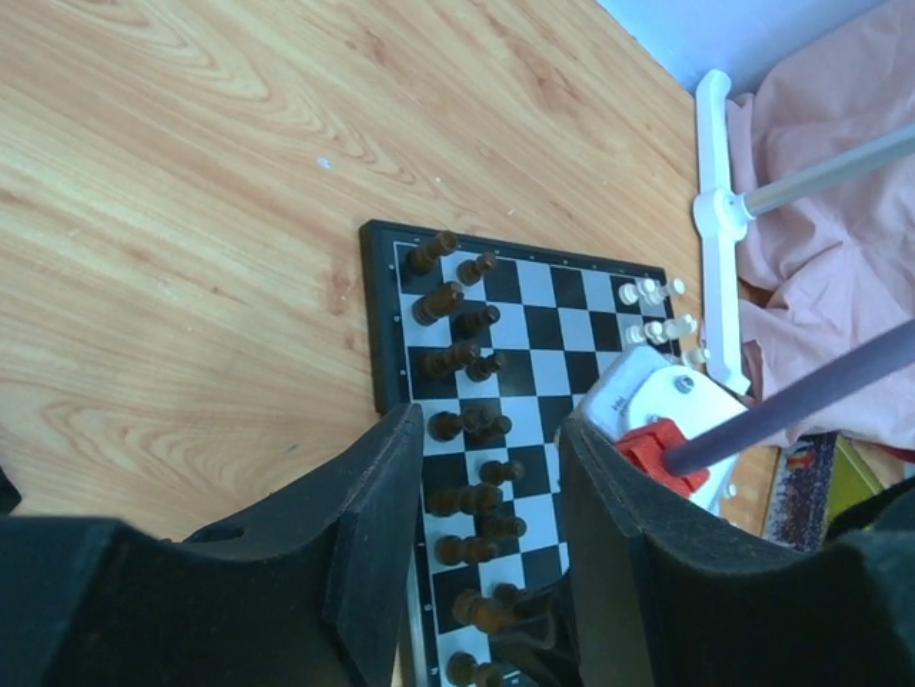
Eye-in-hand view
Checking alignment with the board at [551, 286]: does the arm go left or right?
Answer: I'm going with right.
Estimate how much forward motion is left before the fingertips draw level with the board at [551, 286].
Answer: It's 238 millimetres.
